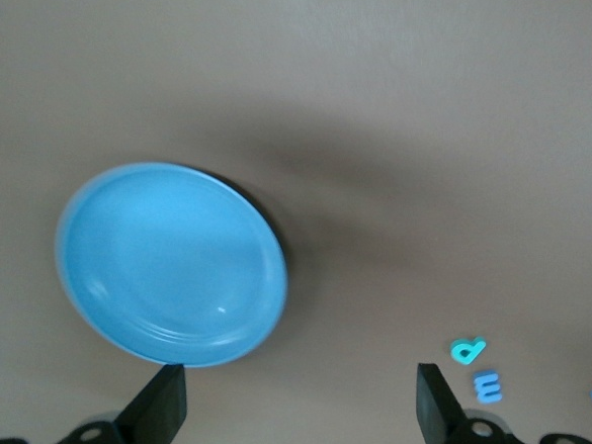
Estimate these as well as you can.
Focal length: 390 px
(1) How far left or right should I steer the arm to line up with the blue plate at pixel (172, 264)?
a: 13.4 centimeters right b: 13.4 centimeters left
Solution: b
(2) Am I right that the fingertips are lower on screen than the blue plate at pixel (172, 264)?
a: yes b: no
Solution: a
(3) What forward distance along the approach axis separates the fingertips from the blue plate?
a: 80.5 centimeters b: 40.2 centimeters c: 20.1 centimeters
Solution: c
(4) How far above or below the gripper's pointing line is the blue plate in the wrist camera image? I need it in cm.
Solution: 0.7 centimeters up
